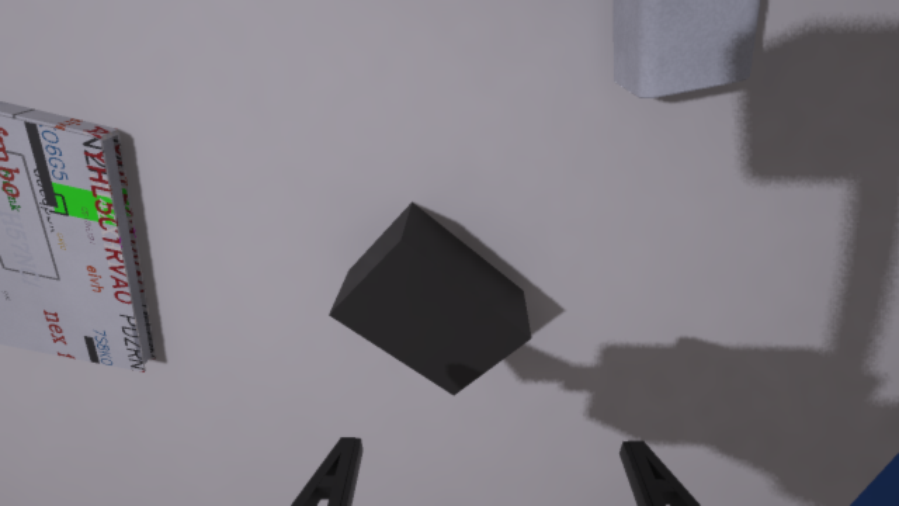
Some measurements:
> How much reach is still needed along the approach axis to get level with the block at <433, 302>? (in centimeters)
About 4.6 cm.
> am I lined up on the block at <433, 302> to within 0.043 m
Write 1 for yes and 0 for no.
1
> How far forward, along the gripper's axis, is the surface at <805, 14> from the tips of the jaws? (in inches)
About 2.9 in.
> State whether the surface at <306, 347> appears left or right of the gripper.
Left.
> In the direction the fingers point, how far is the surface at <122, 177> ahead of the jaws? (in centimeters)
About 8.0 cm.
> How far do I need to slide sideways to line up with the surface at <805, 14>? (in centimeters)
Right by 9.7 cm.
